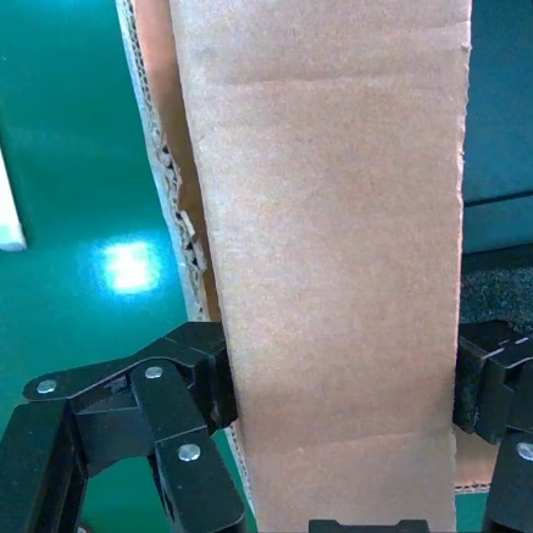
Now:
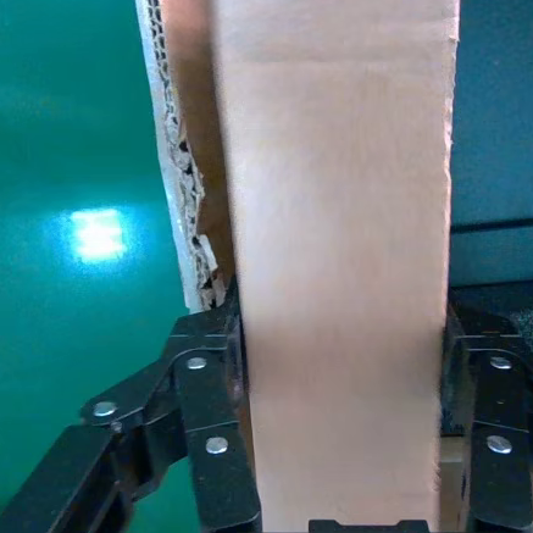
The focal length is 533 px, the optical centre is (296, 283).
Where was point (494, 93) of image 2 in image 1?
hidden
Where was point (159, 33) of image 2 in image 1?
[144, 78]
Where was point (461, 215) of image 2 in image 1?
hidden
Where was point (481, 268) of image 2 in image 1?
hidden
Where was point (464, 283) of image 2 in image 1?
hidden
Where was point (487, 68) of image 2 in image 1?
hidden
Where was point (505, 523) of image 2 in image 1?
on the gripper
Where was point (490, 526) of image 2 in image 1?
on the gripper
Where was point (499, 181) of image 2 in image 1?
hidden
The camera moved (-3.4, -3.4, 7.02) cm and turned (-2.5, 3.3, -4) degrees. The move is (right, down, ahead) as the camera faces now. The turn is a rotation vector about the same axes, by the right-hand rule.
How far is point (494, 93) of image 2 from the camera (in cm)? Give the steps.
Same point in image 1: hidden, so can't triangulate
Depth by eye ≈ 38.0 cm
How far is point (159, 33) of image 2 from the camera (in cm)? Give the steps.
Same point in image 1: (144, 78)
Lens distortion: small
Corrected for the turn = (144, 78) rotated by (2.5, -3.3, 4) degrees = (123, 35)
Parallax in x = 123 − 159 = -36 px
Pixels from centre = 123 − 296 = -173 px
Depth = (focal length × move right − pixels from centre × move ahead) ÷ parallax = (533 × (-3.4) − (-173) × 7.02) ÷ (-36) = (-1812.2 − (-1214.46)) ÷ (-36) = -597.74 ÷ (-36) = 16.6 cm
